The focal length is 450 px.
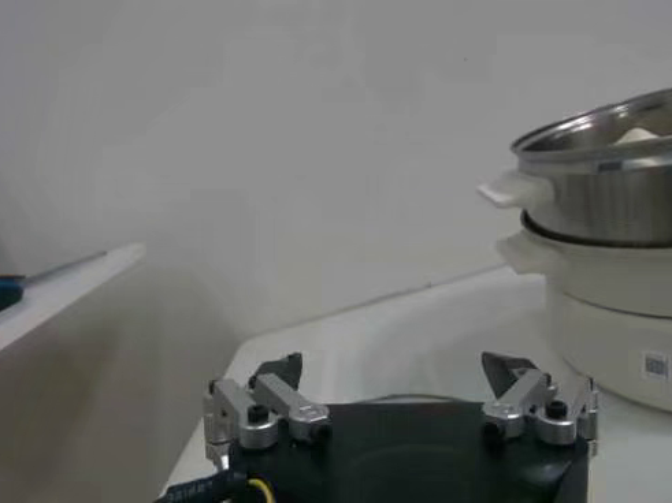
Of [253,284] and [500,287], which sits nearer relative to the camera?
[500,287]

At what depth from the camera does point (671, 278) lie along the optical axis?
0.28 meters

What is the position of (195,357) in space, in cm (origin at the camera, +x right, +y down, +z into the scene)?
(-24.3, 18.4, 79.6)

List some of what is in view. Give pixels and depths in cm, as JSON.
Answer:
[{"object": "steamer", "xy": [667, 259], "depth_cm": 28.0}]

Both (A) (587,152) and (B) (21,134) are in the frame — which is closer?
(A) (587,152)

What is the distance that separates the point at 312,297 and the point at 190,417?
32.5 centimetres

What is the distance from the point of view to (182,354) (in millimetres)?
795

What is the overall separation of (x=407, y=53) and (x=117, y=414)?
787 mm

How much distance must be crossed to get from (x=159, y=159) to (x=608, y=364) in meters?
0.65

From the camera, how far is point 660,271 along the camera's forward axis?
286mm

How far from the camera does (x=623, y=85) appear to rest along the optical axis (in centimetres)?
63.2

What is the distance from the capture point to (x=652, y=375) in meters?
0.32

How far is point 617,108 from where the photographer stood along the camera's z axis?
46.8 centimetres

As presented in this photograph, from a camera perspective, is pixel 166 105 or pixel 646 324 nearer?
pixel 646 324

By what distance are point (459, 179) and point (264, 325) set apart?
40.0cm

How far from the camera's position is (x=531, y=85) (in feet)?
2.11

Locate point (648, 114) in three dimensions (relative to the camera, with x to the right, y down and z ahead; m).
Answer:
(0.339, -0.150, 0.462)

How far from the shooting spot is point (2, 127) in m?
0.71
